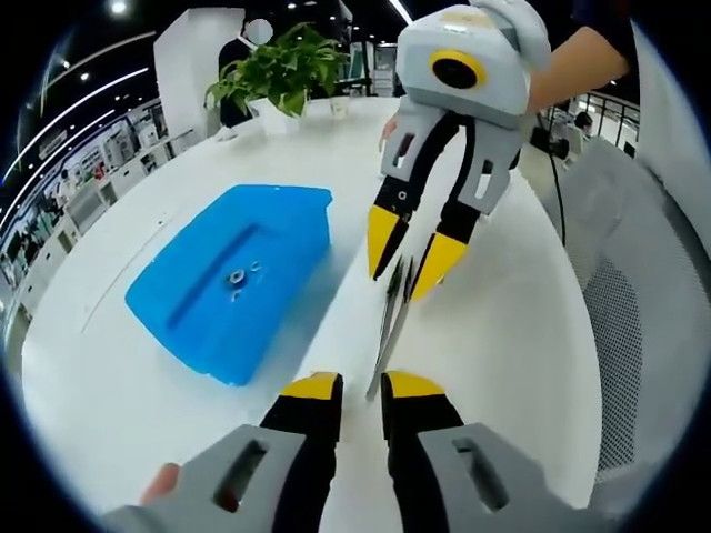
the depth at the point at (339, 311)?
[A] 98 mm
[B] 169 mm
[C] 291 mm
[B]
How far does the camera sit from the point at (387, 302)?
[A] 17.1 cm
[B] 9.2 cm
[A]
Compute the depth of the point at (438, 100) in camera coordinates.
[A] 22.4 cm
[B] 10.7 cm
[B]
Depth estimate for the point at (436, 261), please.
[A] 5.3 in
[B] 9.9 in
[A]
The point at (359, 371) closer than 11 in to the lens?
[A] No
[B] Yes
[B]
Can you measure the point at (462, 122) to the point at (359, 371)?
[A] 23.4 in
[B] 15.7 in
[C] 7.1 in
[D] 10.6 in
[C]
